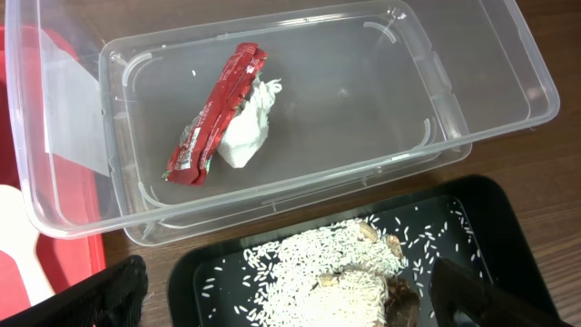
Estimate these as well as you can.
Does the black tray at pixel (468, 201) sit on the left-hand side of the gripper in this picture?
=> Nope
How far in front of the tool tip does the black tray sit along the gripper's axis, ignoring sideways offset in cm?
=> 15.4 centimetres
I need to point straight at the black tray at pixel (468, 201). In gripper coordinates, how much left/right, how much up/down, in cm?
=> Right 16.2 centimetres / down 7.0 centimetres
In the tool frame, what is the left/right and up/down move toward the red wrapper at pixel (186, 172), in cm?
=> Left 7.3 centimetres / down 2.2 centimetres
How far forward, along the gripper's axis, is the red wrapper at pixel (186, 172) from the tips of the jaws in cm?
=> 11.5 centimetres
